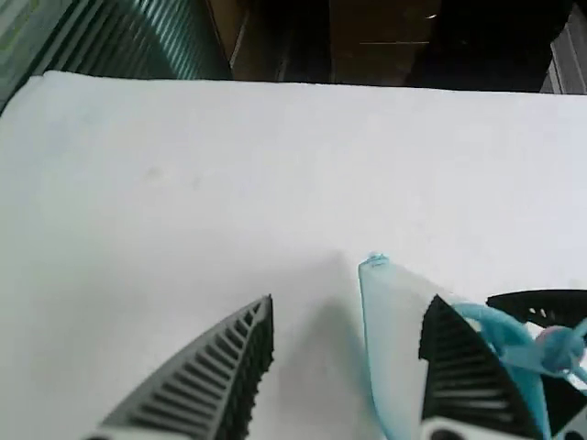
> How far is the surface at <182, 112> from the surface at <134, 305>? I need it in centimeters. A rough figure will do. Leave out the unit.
22
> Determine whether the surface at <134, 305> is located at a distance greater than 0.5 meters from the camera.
No.
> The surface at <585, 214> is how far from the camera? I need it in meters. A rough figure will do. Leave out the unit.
0.35
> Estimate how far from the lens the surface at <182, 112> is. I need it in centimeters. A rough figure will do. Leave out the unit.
46
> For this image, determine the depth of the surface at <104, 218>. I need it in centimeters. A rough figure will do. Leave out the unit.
41
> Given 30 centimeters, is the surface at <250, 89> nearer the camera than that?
No.
